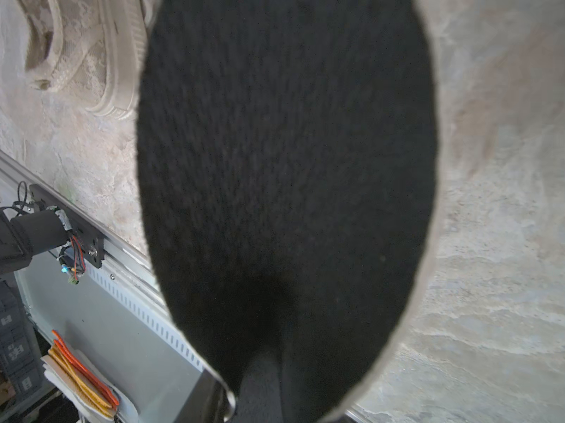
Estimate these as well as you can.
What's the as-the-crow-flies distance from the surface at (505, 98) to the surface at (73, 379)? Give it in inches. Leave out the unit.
32.1
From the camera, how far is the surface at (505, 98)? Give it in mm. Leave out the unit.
153
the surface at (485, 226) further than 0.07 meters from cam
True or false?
True
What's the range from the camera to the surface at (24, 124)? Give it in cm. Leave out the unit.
37.5
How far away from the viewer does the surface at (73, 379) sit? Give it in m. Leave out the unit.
0.487
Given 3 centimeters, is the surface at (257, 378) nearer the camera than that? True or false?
False
